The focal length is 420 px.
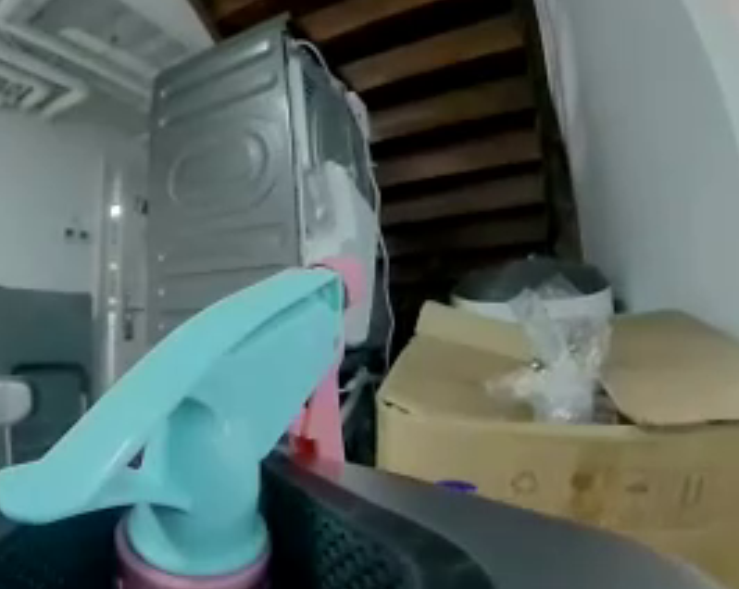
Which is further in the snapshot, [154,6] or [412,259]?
[412,259]

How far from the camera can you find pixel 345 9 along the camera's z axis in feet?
4.98

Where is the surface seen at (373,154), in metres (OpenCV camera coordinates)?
(0.045, -0.718, 2.162)

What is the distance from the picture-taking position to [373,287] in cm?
115.0

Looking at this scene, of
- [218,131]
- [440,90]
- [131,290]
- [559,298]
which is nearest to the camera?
[559,298]

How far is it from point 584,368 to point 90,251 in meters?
2.53

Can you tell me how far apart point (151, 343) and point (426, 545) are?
1.11m

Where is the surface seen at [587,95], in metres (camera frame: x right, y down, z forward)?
(0.866, -0.706, 1.532)

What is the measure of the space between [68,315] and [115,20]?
1.65 m

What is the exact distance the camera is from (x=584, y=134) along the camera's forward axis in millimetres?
1762

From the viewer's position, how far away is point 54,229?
1.91m

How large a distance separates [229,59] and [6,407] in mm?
1061

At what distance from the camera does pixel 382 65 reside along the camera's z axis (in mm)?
1704

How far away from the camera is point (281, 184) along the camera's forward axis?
3.001ft

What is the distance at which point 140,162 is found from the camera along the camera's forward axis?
257.4 cm

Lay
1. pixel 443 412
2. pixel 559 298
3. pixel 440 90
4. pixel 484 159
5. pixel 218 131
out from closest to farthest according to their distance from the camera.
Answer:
pixel 443 412
pixel 559 298
pixel 218 131
pixel 440 90
pixel 484 159

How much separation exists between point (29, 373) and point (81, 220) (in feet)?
3.32

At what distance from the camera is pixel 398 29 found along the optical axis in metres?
1.60

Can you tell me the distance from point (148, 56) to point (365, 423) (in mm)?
2151

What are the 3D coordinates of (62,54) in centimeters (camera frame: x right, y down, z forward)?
(-137.2, -115.1, 141.2)

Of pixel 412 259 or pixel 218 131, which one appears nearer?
pixel 218 131

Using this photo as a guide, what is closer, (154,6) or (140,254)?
(154,6)

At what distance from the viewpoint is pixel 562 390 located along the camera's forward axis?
57.7cm
